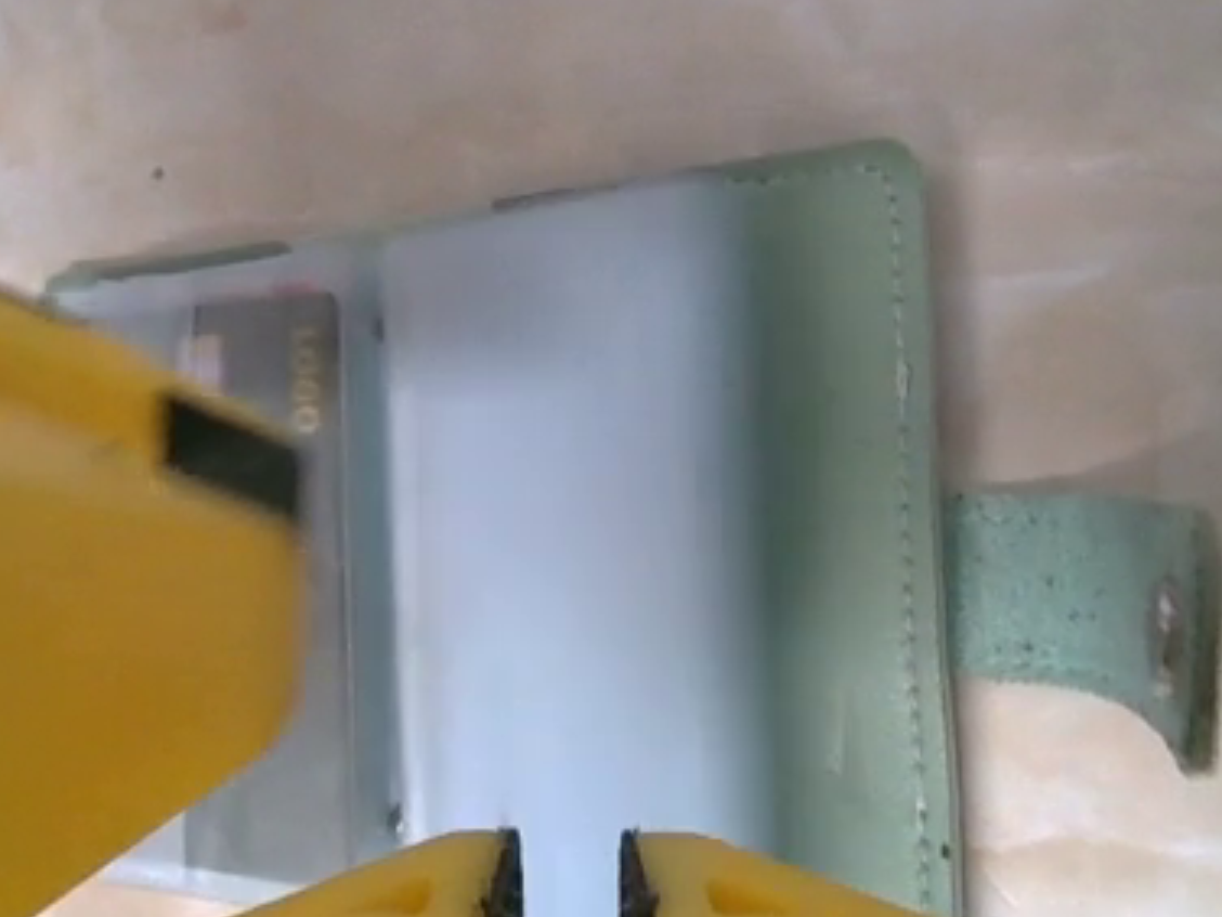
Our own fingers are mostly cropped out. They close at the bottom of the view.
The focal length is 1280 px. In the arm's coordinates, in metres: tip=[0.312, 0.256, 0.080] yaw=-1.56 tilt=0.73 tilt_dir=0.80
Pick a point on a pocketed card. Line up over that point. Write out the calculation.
Pocketed card: pixel (258, 372)
Going straight down, the gripper lands at: (866, 731)
Offset right in the picture ≈ -0.094 m
Offset up in the picture ≈ 0.045 m
Picture right, in the arm's axes = (cos(yaw), sin(yaw)) = (cos(-1.56), sin(-1.56)) = (0.011, -1.000)
Picture up, in the arm's axes = (-sin(yaw), cos(yaw)) = (1.000, 0.011)
Move = offset right · picture right + offset up · picture up = -0.094 · (0.011, -1.000) + 0.045 · (1.000, 0.011) = (0.044, 0.094) m
Goal = tip + move = (0.312, 0.256) + (0.044, 0.094) = (0.356, 0.350) m
Distance to move = √(0.044² + 0.094²) = 0.104 m
Lined up before the move (within 0.02 m)? 0.104 ≥ 0.02, so no
